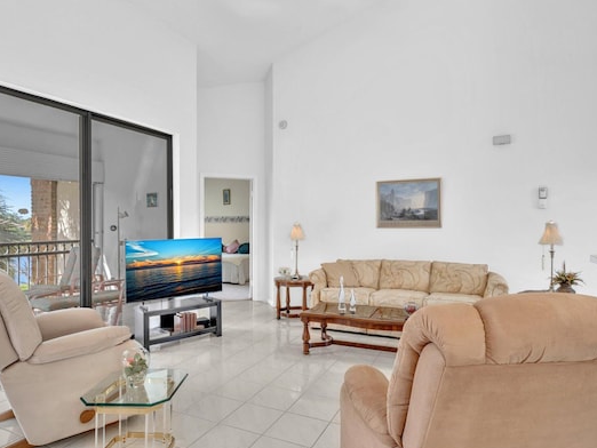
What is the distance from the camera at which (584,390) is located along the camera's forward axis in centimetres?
112

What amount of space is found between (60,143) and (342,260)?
3.83 meters

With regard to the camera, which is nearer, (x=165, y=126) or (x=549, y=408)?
(x=549, y=408)

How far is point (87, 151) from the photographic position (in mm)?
4027

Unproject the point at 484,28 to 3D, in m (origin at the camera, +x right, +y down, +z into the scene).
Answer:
(2.47, -2.61, 5.23)

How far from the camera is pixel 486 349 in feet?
3.41

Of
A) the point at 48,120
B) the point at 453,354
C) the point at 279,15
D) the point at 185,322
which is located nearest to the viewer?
the point at 453,354

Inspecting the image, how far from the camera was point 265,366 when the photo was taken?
3.64 m

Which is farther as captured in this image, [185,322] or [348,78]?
[348,78]

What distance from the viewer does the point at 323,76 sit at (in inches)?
239

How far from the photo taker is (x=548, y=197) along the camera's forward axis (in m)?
4.88

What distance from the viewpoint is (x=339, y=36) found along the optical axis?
19.7 feet

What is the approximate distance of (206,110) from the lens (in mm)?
6747

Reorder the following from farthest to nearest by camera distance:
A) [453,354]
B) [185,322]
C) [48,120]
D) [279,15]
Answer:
[279,15]
[185,322]
[48,120]
[453,354]

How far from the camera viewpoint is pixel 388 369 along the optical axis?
3590 millimetres

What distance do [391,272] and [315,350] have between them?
1.73 metres

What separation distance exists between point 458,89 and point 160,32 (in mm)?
3987

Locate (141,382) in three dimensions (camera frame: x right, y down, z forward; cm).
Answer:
(-90, 91, 219)

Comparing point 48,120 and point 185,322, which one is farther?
point 185,322

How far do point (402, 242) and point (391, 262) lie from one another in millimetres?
394

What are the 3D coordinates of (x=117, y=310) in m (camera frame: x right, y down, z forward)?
(-2.09, 1.00, 4.40)

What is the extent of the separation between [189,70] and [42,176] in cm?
255

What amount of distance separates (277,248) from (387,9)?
13.0 feet
